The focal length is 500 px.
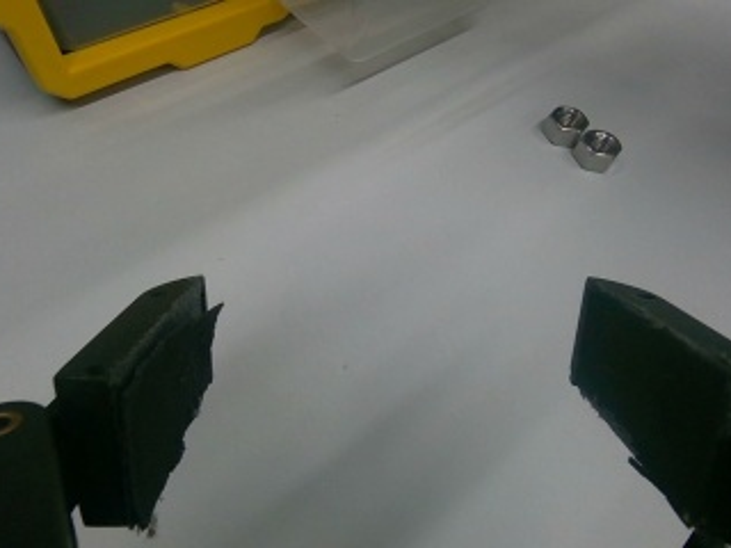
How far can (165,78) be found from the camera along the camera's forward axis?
0.295m

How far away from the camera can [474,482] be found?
19.0 cm

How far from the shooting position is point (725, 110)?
1.051 ft

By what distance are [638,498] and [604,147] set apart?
183mm

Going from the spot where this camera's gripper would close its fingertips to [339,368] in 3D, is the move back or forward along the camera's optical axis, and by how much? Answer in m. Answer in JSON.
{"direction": "forward", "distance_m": 0.095}

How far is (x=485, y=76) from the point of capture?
1.047 ft

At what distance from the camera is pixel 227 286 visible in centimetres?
22.5

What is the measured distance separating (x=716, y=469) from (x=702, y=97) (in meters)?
0.339

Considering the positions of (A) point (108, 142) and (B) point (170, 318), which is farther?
(A) point (108, 142)

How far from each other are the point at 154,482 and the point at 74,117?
0.882 feet

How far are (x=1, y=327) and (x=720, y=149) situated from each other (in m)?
0.392

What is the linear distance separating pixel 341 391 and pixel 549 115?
215 millimetres

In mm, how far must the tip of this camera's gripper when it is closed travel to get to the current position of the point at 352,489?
102

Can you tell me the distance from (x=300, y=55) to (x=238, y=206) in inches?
4.99

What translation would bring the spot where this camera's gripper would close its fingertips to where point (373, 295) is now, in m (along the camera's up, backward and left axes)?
(-0.002, -0.115, 0.002)

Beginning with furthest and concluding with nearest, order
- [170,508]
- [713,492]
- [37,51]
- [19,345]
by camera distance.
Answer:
[37,51]
[19,345]
[170,508]
[713,492]

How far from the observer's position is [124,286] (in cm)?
22.0

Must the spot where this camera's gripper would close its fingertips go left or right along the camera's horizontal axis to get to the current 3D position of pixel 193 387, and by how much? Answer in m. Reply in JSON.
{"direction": "left", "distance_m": 0.036}

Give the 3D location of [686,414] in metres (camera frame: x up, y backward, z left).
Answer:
(-0.020, -0.073, -0.046)

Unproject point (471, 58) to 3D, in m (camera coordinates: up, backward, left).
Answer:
(0.142, -0.328, -0.070)

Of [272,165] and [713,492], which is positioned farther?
[272,165]

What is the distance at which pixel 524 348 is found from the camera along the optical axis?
0.726 ft

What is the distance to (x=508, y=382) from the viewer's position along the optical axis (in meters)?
0.212

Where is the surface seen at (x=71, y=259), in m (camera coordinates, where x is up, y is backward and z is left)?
(0.007, -0.225, 0.136)

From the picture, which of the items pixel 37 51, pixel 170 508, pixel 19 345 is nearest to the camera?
pixel 170 508

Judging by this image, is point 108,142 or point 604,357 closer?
point 604,357

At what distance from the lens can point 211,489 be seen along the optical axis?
18.0 centimetres
